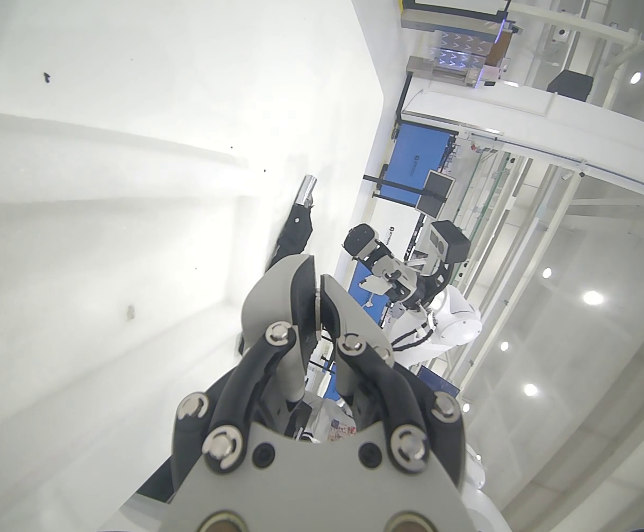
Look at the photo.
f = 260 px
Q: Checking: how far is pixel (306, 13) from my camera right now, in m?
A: About 0.257 m.
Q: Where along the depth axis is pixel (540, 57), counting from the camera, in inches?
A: About 145.4 in.
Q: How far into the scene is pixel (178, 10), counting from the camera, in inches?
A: About 5.6 in.
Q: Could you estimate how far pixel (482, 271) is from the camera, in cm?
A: About 528.3 cm.
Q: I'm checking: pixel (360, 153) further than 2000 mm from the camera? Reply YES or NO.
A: NO.
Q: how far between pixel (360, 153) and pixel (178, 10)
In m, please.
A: About 0.558 m.
